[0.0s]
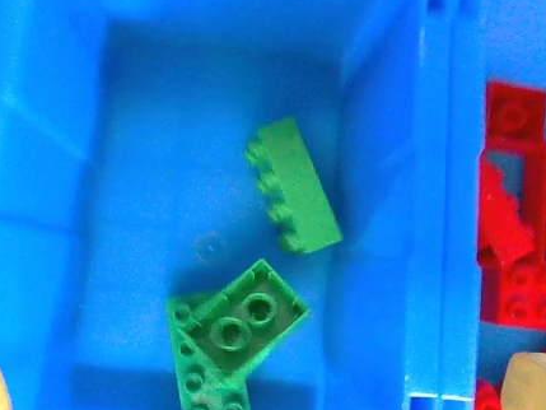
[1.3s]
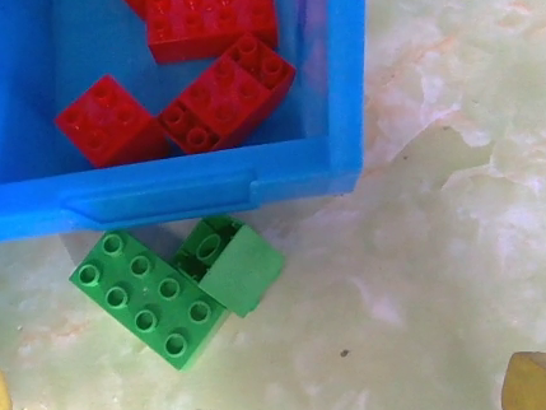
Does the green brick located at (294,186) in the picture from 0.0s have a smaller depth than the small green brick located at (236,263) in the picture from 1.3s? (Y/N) N
